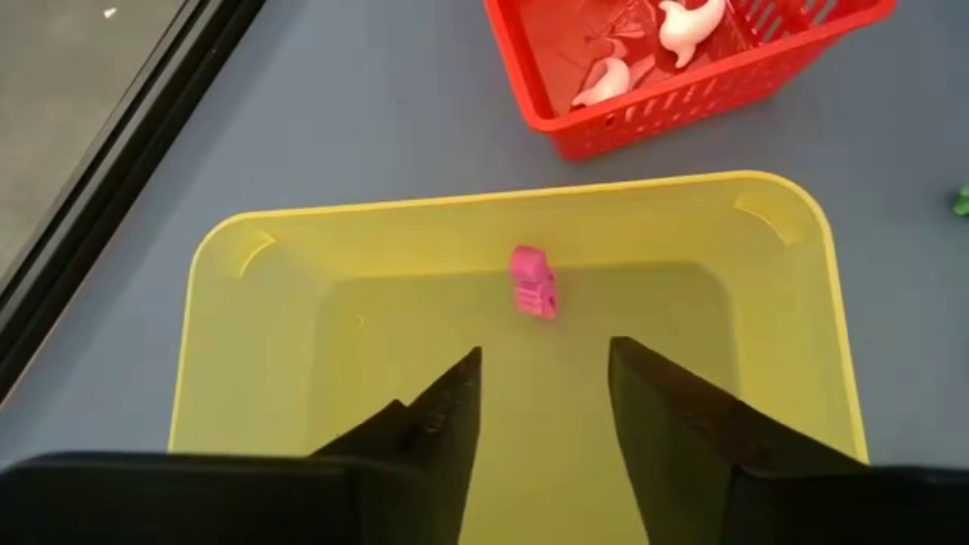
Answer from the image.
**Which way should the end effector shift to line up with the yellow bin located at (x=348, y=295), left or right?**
Left, I think.

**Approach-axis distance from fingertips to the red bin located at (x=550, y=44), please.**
Close to 148 millimetres.

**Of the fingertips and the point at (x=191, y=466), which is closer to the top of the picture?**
The fingertips are closer to the top edge than the point at (x=191, y=466).

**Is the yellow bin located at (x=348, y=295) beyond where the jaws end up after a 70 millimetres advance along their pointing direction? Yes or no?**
yes

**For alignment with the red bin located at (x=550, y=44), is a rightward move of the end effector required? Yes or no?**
yes

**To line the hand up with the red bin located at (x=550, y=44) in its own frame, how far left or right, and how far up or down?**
In the end effector's frame, pointing the fingers straight at the red bin located at (x=550, y=44) calls for a shift of 17 millimetres right and 79 millimetres up.

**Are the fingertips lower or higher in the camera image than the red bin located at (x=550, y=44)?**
The fingertips are lower in the camera image.

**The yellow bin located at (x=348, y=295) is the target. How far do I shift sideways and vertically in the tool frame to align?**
Move the gripper 72 millimetres left and 25 millimetres down.

